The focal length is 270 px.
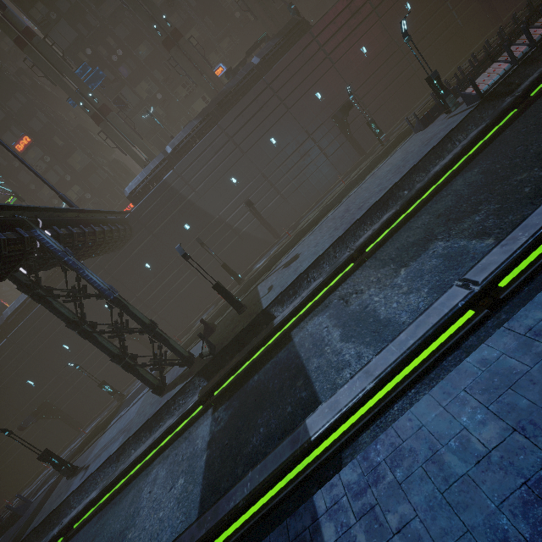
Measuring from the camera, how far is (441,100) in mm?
15930

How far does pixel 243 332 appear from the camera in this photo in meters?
14.6

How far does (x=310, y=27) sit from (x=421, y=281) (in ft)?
94.8

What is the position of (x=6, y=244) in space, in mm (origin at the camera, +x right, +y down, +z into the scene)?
(-11627, -1172, 11906)

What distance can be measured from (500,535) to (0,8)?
45.2 metres

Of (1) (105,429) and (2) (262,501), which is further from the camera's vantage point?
(1) (105,429)

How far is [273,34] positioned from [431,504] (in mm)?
35314

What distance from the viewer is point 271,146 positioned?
26922 millimetres

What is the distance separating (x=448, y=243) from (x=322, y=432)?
23.6ft

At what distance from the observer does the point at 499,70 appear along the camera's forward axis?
1394 cm

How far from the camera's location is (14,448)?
29578 millimetres

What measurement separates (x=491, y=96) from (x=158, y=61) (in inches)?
1442

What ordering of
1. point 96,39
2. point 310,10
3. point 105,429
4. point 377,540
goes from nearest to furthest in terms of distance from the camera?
point 377,540, point 105,429, point 96,39, point 310,10

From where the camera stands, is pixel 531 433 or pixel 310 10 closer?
pixel 531 433

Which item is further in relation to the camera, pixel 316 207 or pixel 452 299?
pixel 316 207

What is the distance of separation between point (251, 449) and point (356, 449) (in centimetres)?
408

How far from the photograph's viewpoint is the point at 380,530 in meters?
3.69

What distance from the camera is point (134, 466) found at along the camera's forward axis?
1346cm

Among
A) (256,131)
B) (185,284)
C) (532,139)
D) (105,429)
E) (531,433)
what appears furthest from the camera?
(185,284)

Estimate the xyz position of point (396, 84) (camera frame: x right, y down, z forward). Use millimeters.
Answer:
(12508, -18572, 26953)

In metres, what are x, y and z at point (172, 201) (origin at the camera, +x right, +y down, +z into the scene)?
(-9.69, -6.86, 26.62)

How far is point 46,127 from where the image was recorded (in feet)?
111

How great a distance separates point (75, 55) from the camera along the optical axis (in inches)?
1241
